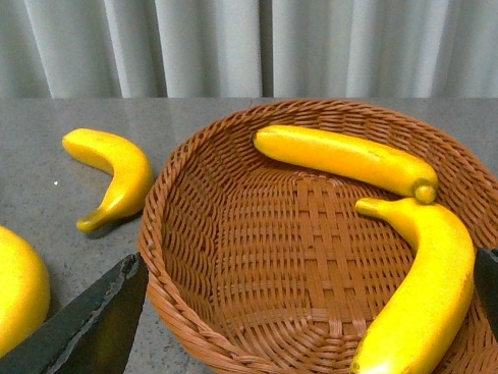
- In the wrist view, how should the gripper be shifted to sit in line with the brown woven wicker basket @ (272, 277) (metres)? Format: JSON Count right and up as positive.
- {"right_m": -0.003, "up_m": -0.145}
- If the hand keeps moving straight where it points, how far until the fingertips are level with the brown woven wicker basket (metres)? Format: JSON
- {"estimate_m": 0.140}
